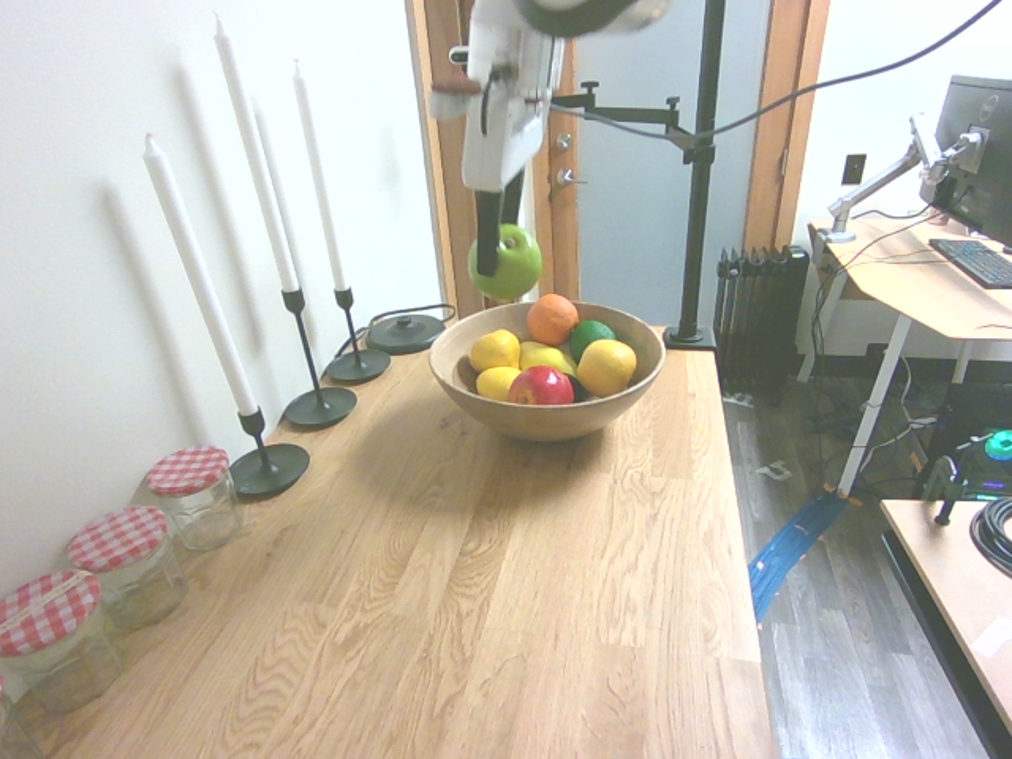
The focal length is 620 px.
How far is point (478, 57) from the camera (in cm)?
55.4
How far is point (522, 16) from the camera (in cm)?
45.7
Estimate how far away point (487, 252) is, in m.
0.64
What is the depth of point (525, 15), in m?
0.45
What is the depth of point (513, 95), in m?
0.53
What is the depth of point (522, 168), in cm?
66.2
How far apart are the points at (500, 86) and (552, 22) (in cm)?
10.4
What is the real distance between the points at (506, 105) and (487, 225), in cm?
12.6
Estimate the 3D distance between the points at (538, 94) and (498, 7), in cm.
8.1
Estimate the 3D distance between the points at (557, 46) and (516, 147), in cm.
9.1
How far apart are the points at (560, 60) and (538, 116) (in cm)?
8.9
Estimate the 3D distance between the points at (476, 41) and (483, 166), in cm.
11.6
